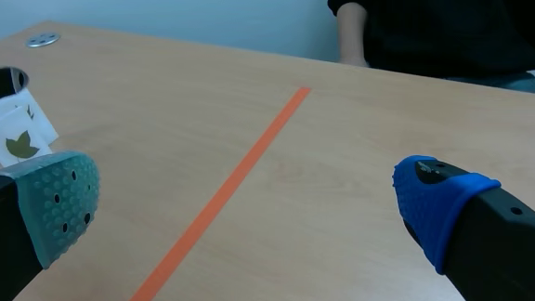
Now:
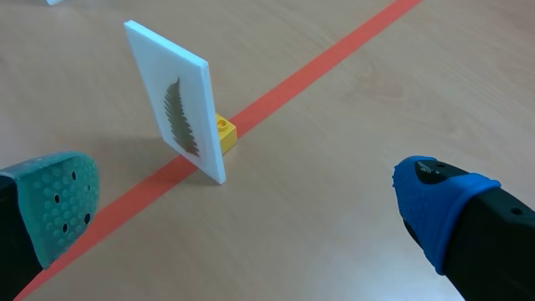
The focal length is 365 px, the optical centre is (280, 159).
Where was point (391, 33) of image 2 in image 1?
[285, 134]
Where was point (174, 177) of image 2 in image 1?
[157, 283]
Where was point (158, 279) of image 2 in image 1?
out of view
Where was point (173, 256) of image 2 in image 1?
out of view
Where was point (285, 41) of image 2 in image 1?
[212, 161]
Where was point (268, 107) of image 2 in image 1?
[213, 211]
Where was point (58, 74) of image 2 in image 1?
hidden
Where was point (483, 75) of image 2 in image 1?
[353, 143]
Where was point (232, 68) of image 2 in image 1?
[178, 191]
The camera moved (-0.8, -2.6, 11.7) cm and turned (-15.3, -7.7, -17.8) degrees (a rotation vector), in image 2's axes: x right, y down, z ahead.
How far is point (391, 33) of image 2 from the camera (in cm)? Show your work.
Match in image 1: (285, 134)
Lens distortion: small
With the camera's turn undone = (285, 134) rotated by (15.3, 7.7, 17.8) degrees = (359, 43)
Disparity in x = 359 - 391 = -32 px
Pixels from centre = 359 - 280 = 79 px
Depth = (focal length × move right - pixels from centre × move ahead) / disparity = (365 × (-0.8) - 79 × 11.7) / (-32) = (-292 - 924.3) / (-32) = -1216.3 / (-32) = 38.0 cm
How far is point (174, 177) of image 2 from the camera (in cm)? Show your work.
Match in image 1: (157, 283)
Lens distortion: small
With the camera's turn undone = (157, 283) rotated by (15.3, 7.7, 17.8) degrees = (198, 148)
Disparity in y = 148 - 177 = -29 px
Pixels from centre = 148 - 159 = -11 px
Depth = (focal length × move down - pixels from centre × move ahead) / disparity = (365 × (-2.6) - (-11) × 11.7) / (-29) = (-949 - (-128.7)) / (-29) = -820.3 / (-29) = 28.3 cm
